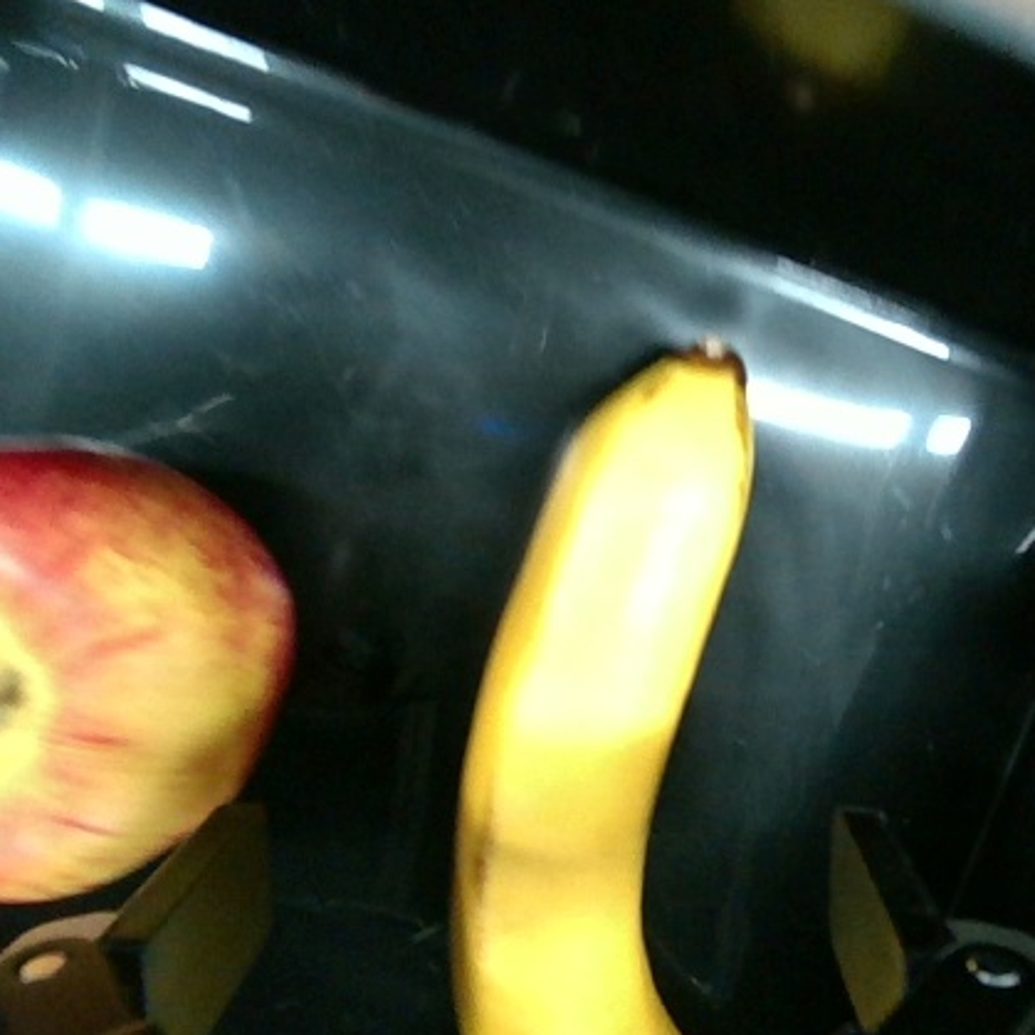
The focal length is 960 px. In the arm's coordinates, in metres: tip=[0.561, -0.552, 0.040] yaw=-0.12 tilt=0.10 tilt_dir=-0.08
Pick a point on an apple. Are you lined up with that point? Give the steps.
Apple: at (23, 670)
Where the gripper would land: (550, 864)
Error right in the picture: about -0.075 m
Error up in the picture: about 0.042 m
Picture right, in the arm's axes = (cos(yaw), sin(yaw)) = (cos(-0.12), sin(-0.12)) = (0.993, -0.120)
Picture up, in the arm's axes = (-sin(yaw), cos(yaw)) = (0.120, 0.993)
Move = error right * picture right + error up * picture up = -0.075 * (0.993, -0.120) + 0.042 * (0.120, 0.993) = (-0.069, 0.051) m
Goal = tip + move = (0.561, -0.552) + (-0.069, 0.051) = (0.492, -0.501) m
Distance to move = sqrt((-0.069)^2 + 0.051^2) = 0.086 m
Lined up (within 0.02 m)? 0.086 >= 0.02, so no
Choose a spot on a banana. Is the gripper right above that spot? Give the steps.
Banana: at (603, 715)
Where the gripper would land: (550, 864)
Error right in the picture: about 0.010 m
Error up in the picture: about 0.027 m
Picture right, in the arm's axes = (cos(yaw), sin(yaw)) = (cos(-0.12), sin(-0.12)) = (0.993, -0.120)
Picture up, in the arm's axes = (-sin(yaw), cos(yaw)) = (0.120, 0.993)
Move = error right * picture right + error up * picture up = 0.010 * (0.993, -0.120) + 0.027 * (0.120, 0.993) = (0.013, 0.026) m
Goal = tip + move = (0.561, -0.552) + (0.013, 0.026) = (0.574, -0.526) m
Distance to move = sqrt(0.013^2 + 0.026^2) = 0.029 m
Lined up (within 0.02 m)? 0.029 >= 0.02, so no
